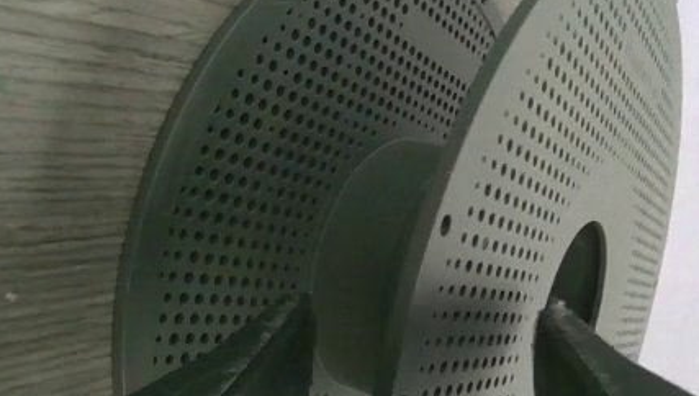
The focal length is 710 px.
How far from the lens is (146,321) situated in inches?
6.01

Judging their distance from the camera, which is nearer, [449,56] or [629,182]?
[629,182]

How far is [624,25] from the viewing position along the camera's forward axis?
16.9cm

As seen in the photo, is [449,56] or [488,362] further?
[449,56]

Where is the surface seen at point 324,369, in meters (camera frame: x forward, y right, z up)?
(0.208, -0.006, -0.050)

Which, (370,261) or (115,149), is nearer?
(115,149)

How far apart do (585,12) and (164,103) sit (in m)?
0.089

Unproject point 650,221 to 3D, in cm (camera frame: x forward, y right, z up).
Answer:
(23.9, 10.7, -0.8)

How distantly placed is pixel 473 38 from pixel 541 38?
0.121 m

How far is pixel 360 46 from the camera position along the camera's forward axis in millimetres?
195

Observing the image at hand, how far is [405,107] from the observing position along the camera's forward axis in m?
0.219

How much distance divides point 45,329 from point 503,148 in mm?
91

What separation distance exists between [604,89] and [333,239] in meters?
0.083

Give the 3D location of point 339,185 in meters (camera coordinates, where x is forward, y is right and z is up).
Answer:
(0.199, -0.002, 0.003)

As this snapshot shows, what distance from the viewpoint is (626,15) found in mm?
168

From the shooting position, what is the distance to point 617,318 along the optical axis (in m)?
0.230

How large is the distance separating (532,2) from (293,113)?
2.82 inches

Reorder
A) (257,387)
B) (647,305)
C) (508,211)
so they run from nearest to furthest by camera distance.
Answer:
(257,387), (508,211), (647,305)

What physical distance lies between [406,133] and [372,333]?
0.063 meters

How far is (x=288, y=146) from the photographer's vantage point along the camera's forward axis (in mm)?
179

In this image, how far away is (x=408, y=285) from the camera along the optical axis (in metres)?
0.109

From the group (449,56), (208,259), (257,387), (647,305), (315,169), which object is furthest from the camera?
(647,305)

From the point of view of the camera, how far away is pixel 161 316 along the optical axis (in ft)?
0.516
